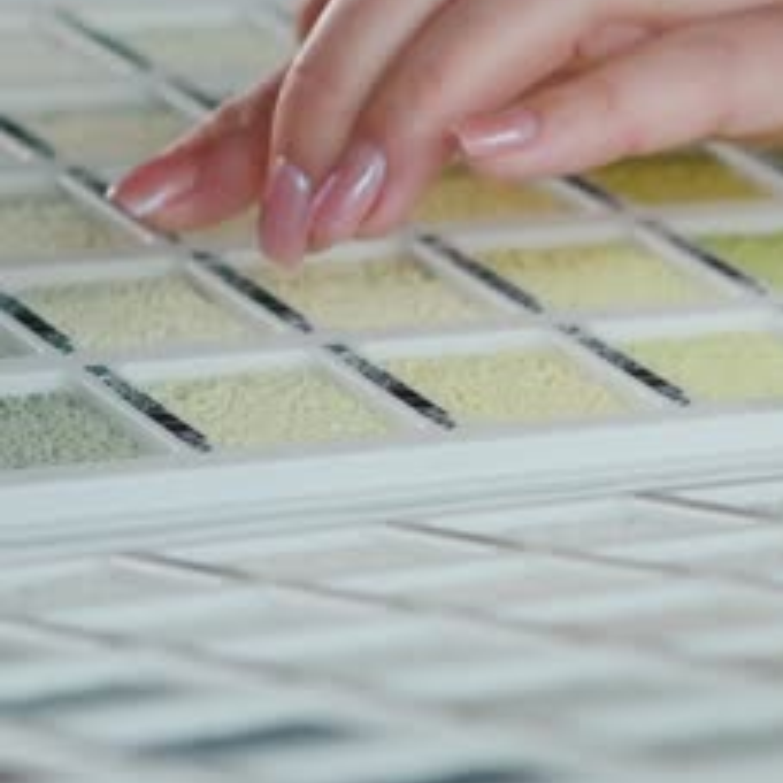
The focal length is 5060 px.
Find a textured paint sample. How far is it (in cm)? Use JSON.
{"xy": [270, 408], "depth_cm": 61.0}
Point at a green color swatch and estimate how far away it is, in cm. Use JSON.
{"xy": [508, 388], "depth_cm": 62.2}
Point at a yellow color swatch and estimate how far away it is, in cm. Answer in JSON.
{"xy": [598, 277], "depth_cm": 66.2}
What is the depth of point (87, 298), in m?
0.642
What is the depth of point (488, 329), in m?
0.635
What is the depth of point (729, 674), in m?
0.485
